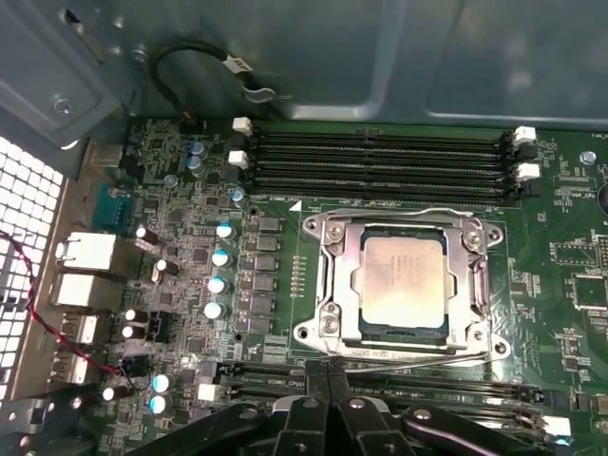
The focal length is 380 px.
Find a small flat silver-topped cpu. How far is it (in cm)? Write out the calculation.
Pixel: (404, 281)
Edges: (399, 237), (399, 327)
Size in pixels = 327 - 237 = 90 px
Real size ≈ 4.3 cm
Distance = focal length × real size / size in pixels = 380 × 4.3 / 90 = 18.2 cm
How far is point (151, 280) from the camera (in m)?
0.198
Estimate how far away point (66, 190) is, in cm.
17.7
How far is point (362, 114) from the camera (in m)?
0.213
